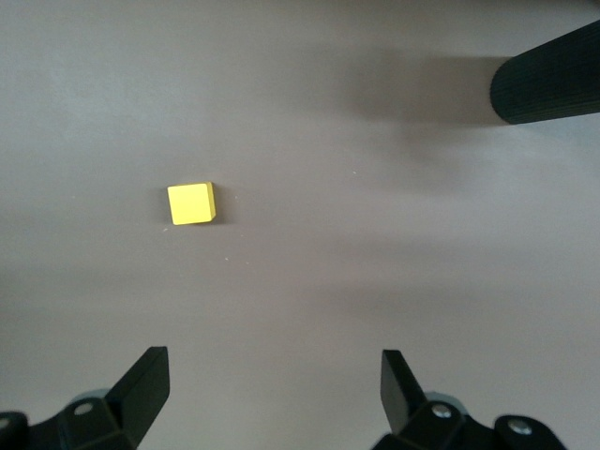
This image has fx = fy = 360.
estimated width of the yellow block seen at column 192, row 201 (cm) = 5.3
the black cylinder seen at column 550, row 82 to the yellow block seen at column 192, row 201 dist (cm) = 43.6
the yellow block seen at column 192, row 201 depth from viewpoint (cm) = 46.3
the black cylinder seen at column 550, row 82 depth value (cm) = 39.2
